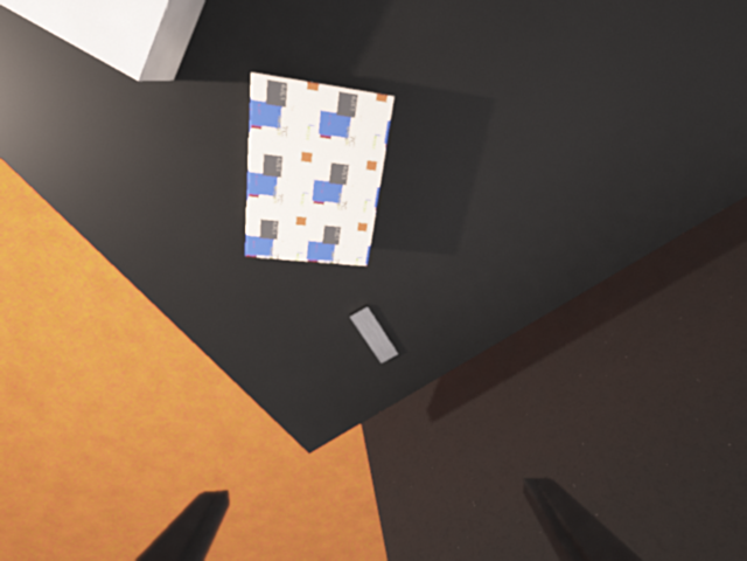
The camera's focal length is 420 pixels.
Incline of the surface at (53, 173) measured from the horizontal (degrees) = 0
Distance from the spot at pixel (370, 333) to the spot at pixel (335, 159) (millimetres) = 212
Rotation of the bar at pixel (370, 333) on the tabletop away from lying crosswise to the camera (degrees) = 62
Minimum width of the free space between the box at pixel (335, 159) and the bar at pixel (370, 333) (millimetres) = 72
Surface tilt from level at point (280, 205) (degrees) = 0
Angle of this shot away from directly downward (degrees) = 27
